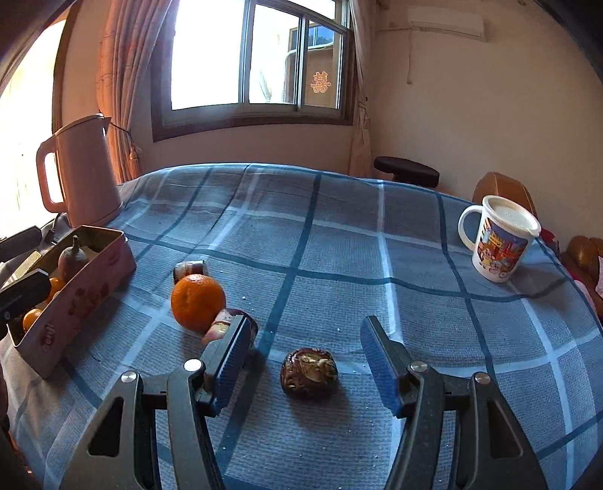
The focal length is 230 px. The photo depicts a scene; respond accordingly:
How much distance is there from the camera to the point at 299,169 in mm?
373

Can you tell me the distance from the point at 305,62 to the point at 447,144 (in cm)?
149.9

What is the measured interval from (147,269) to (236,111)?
4.477ft

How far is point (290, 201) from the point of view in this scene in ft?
1.137

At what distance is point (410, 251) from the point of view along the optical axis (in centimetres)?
29.0

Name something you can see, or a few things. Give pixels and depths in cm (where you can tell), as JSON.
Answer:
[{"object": "brown pear", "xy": [74, 260]}, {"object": "dark brown wrinkled fruit", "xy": [309, 373], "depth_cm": 13.2}]

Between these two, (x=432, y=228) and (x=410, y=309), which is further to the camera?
(x=432, y=228)

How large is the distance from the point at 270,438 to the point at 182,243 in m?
0.260

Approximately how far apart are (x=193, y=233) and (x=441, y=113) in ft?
7.874

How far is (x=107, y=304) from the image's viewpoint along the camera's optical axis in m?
0.182

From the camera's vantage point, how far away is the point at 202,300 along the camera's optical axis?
0.525ft

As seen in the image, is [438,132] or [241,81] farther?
[438,132]

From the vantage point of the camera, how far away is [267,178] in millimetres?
367

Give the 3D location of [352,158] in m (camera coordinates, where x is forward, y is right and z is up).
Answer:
(2.189, 0.496, 1.035)

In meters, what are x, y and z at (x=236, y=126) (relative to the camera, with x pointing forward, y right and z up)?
(1.199, -0.415, 0.807)

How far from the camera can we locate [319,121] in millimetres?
1694

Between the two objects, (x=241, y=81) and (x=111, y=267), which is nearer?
(x=111, y=267)

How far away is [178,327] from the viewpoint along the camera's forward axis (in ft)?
0.572
